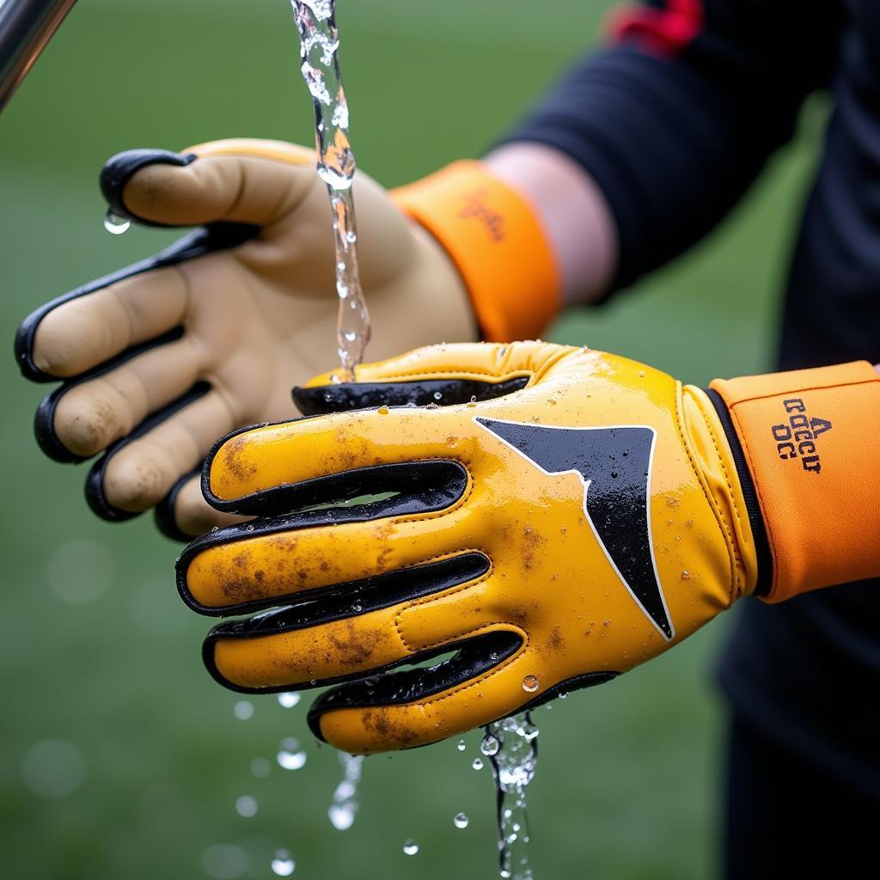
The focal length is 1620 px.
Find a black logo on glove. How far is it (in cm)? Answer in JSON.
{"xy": [605, 493], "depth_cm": 53.0}
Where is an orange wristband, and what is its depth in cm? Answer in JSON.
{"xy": [489, 247], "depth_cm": 69.8}
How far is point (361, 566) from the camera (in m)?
0.517
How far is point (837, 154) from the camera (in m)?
0.711
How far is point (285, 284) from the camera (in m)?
0.646
